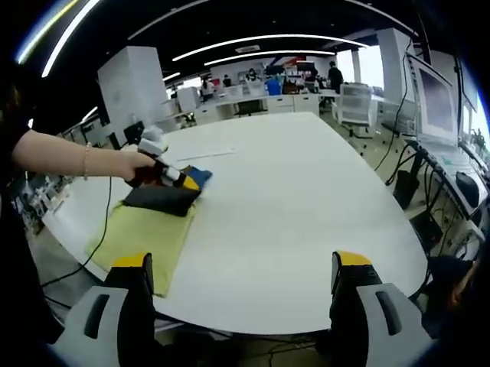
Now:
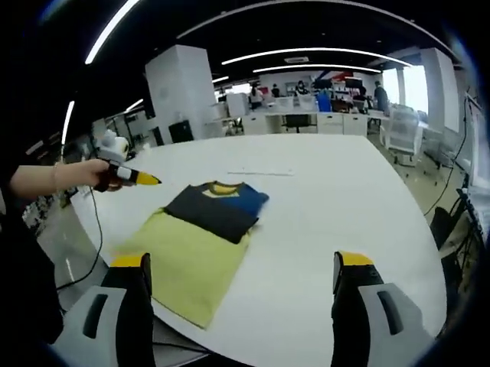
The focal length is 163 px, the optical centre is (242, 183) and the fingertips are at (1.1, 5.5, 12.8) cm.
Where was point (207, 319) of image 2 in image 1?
[165, 288]
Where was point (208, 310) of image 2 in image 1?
[165, 280]
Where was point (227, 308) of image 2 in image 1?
[183, 277]
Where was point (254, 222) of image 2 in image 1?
[198, 195]
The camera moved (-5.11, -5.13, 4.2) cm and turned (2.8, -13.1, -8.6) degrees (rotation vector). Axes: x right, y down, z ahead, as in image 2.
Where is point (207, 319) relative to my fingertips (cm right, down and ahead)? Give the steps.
Match in image 1: (165, 288)
Lens distortion: too large to triangulate
Estimated depth ≈ 20.0 cm
Right of the camera ≈ -5.9 cm
Down from the camera ≈ 23.2 cm
From the fingertips = (right, down, depth) - fingertips = (-5.9, 23.2, 20.0) - (1.1, 5.5, 12.8) = (-7.0, 17.7, 7.2) cm
Between the fingers? no
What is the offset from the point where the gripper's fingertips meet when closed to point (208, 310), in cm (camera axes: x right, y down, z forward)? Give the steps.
Match in image 1: (165, 280)
Lens distortion: too large to triangulate
Estimated depth ≈ 21.6 cm
Right of the camera ≈ -5.9 cm
Down from the camera ≈ 22.3 cm
From the fingertips = (right, down, depth) - fingertips = (-5.9, 22.3, 21.6) - (1.1, 5.5, 12.8) = (-7.0, 16.8, 8.8) cm
Between the fingers? no
